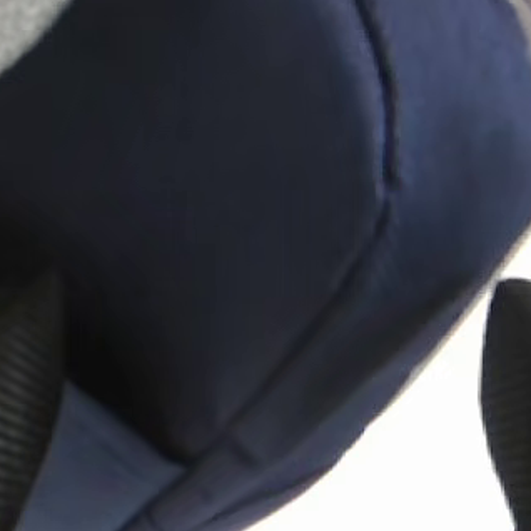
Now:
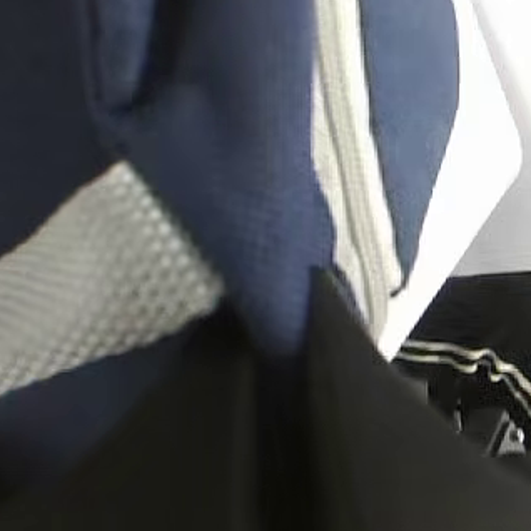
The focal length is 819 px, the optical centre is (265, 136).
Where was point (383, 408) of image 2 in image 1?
on the gripper
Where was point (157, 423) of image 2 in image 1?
on the gripper
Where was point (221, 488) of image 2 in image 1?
on the gripper
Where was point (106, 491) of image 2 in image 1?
on the gripper
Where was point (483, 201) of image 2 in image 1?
out of view
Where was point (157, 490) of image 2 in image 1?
on the gripper
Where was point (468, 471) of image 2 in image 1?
on the gripper
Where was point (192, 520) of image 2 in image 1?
on the gripper
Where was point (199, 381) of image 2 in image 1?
on the gripper
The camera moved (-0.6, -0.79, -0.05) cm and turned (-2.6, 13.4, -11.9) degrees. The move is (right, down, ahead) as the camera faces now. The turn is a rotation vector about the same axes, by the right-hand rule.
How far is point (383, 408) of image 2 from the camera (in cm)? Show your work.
Same point in image 1: it moves with the camera, so can't triangulate
Estimated depth ≈ 8.2 cm
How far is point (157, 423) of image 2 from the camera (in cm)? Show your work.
Same point in image 1: it moves with the camera, so can't triangulate
Estimated depth ≈ 7.8 cm
